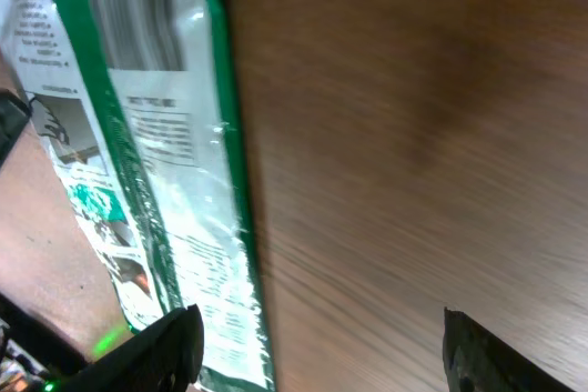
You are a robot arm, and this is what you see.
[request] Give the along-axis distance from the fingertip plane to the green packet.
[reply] 8.9 centimeters
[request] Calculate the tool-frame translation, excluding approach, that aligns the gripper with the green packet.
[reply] left: 8.3 centimeters, then up: 6.1 centimeters
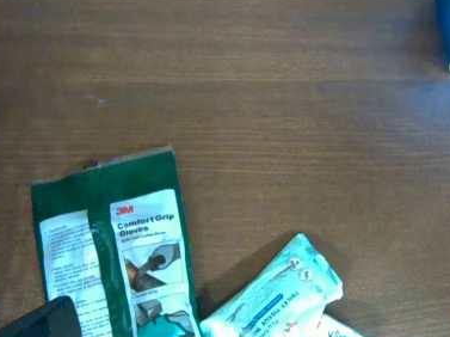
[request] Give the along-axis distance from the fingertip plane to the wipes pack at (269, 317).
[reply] 16.6 centimeters
